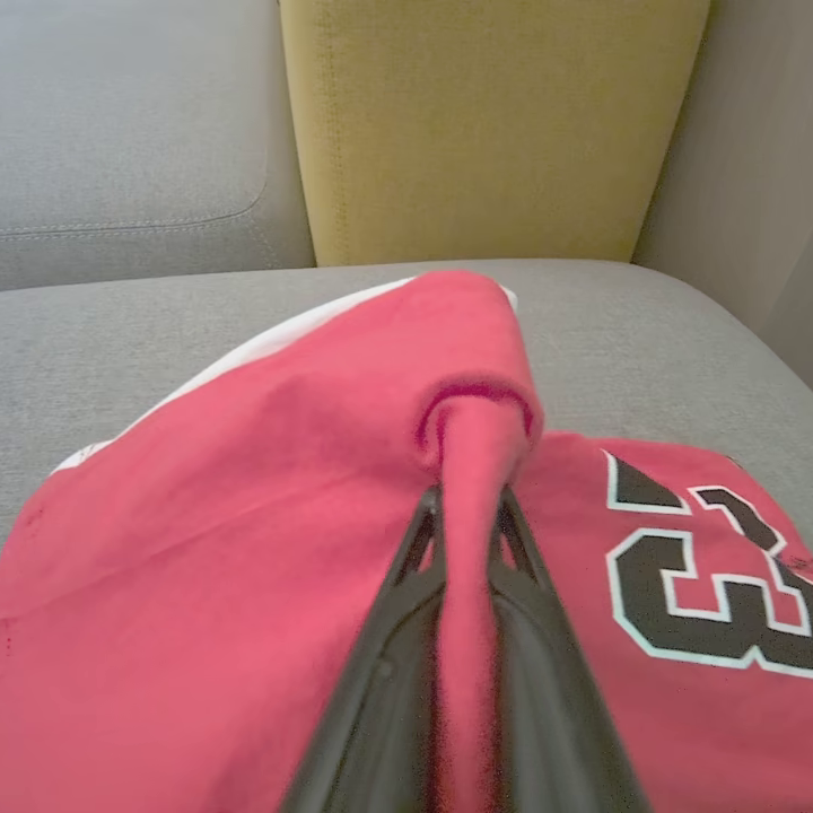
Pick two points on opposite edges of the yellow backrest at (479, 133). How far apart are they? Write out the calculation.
Physical span: about 30.9 cm
Edge pixels: (295, 133), (674, 133)
Span in the image = 674 - 295 = 379 px
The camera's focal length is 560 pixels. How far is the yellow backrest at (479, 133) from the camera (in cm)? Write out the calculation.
Depth = focal length * physical span / span in the image = 560 * 30.9 / 379 = 45.7 cm
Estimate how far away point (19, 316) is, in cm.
30.9
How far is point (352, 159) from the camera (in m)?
0.43
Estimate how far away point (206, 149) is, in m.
0.55
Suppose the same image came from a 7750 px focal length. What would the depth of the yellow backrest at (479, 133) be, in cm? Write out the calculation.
Depth = focal length * physical span / span in the image = 7750 * 30.9 / 379 = 631.9 cm
